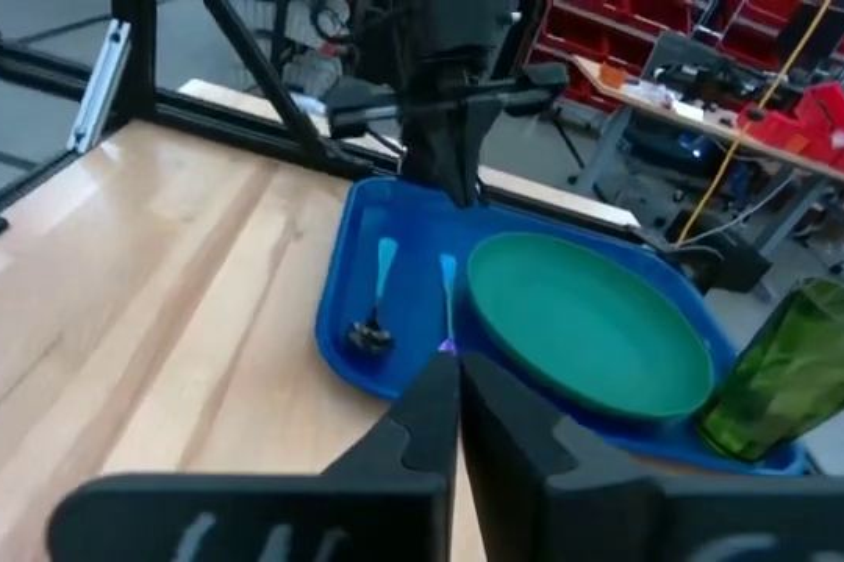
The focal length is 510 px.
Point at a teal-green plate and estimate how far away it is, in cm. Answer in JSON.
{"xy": [599, 337], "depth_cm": 50.2}
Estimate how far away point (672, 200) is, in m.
3.214
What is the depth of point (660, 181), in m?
3.275
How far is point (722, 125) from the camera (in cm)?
222.3
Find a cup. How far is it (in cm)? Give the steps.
Position in the image: (821, 356)
Opposite edges: (765, 322), (826, 419)
Span in the image = sqrt((826 - 765)**2 + (419 - 322)**2) = 115 px
Actual span ~ 8.3 cm
Depth = focal length * actual span / span in the image = 510 * 8.3 / 115 = 36.8 cm
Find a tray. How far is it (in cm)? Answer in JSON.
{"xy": [405, 211], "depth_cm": 59.6}
